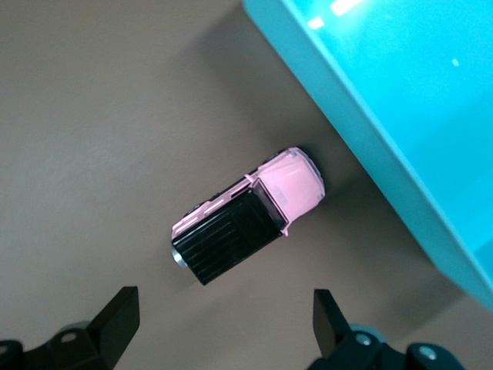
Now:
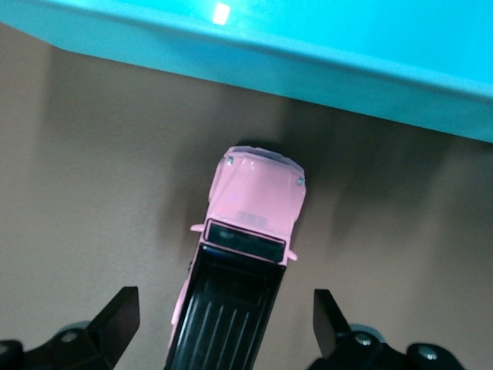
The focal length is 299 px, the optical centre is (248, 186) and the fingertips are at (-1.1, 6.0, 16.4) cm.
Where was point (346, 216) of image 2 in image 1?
[322, 235]
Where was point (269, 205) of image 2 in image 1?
[294, 196]
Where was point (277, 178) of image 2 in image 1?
[310, 185]
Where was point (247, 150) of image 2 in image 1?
[305, 157]
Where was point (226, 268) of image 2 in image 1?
[253, 211]
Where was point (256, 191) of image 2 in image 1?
[294, 184]
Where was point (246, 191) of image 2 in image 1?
[289, 179]
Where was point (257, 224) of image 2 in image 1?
[281, 201]
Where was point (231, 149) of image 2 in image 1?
[297, 148]
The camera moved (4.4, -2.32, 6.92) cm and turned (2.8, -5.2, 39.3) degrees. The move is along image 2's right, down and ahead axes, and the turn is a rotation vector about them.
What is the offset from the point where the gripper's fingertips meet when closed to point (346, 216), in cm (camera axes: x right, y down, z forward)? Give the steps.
In image 1: (322, 235)
Lens distortion: small
With the camera's turn undone = (322, 235) rotated by (-2.8, 5.2, -39.3) degrees = (370, 181)
Parallax in y = 181 - 216 = -35 px
Pixels from centre = 181 - 186 = -5 px
Depth = (focal length · move down - pixels from centre · move ahead) / parallax = (299 · (-2.32) - (-5) · 6.92) / (-35) = (-693.68 - (-34.6)) / (-35) = -659.08 / (-35) = 18.8 cm
Right of the camera = (x - centre x) · depth / focal length = (346 - 248) · 18.8 / 299 = 6.2 cm
Down from the camera = (y - centre y) · depth / focal length = (216 - 186) · 18.8 / 299 = 1.9 cm
Offset = (right, down, depth) - fingertips = (6.2, 1.9, 18.8) - (-1.1, 6.0, 16.4) = (7.3, -4.1, 2.4) cm
If I closed now, would that point be between the fingertips? no
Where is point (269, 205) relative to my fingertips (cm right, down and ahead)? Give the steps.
In image 1: (294, 196)
Lens distortion: small
With the camera's turn undone = (294, 196) rotated by (-2.8, 5.2, -39.3) degrees = (321, 169)
Parallax in x = 321 - 269 = 52 px
Pixels from centre = 321 - 248 = 73 px
Depth = (focal length · move right - pixels from centre · move ahead) / parallax = (299 · 4.4 - 73 · 6.92) / 52 = (1315.6 - 505.16) / 52 = 810.44 / 52 = 15.6 cm
Right of the camera = (x - centre x) · depth / focal length = (269 - 248) · 15.6 / 299 = 1.1 cm
Down from the camera = (y - centre y) · depth / focal length = (205 - 186) · 15.6 / 299 = 1.0 cm
Offset = (right, down, depth) - fingertips = (1.1, 1.0, 15.6) - (-1.1, 6.0, 16.4) = (2.2, -5.0, -0.8) cm
If I closed now, would that point be between the fingertips? no
